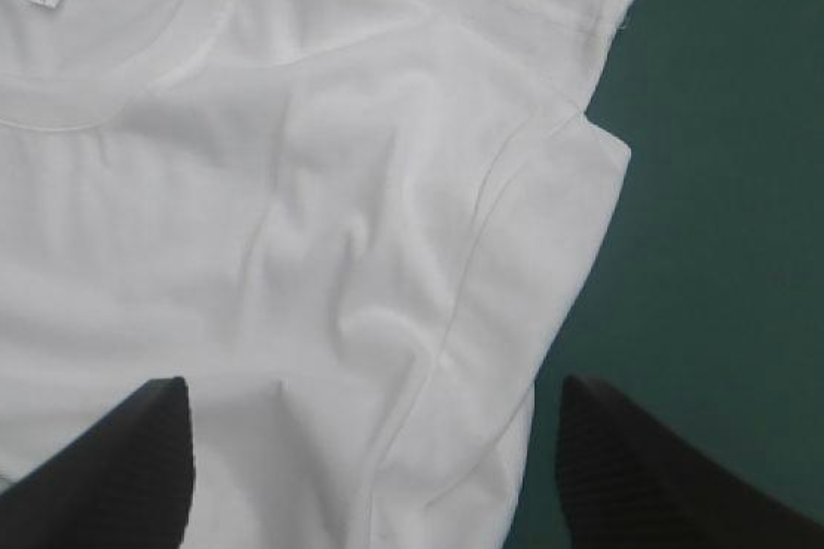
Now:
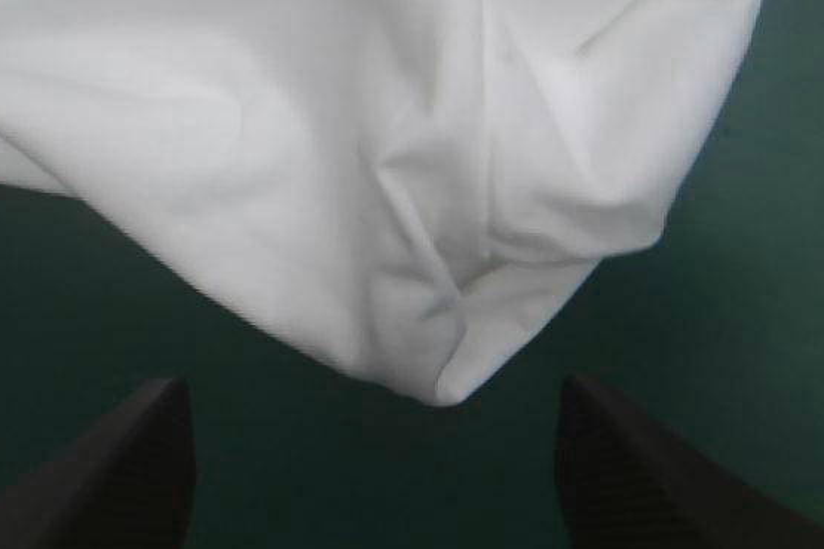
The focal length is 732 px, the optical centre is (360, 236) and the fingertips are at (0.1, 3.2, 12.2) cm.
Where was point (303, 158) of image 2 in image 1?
[251, 543]
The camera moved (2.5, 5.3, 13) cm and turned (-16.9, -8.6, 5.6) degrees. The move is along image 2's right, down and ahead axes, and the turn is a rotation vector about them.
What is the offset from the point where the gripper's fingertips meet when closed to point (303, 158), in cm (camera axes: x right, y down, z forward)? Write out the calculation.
Match in image 1: (251, 543)
Lens distortion: small
Corrected for the turn = (251, 543) rotated by (16.9, 8.6, -5.6) degrees = (384, 313)
Parallax in y = 313 - 158 = 155 px
Pixels from centre = 313 - 236 = 77 px
Depth = (focal length × move down - pixels from centre × move ahead) / parallax = (732 × 5.3 - 77 × 13) / 155 = (3879.6 - 1001) / 155 = 2878.6 / 155 = 18.6 cm
Right of the camera = (x - centre x) × depth / focal length = (303 - 360) × 18.6 / 732 = -1.4 cm
Down from the camera = (y - centre y) × depth / focal length = (158 - 236) × 18.6 / 732 = -2.0 cm
From the fingertips = (right, down, depth) - fingertips = (-1.4, -2.0, 18.6) - (0.1, 3.2, 12.2) = (-1.5, -5.2, 6.4) cm
Between the fingers? no
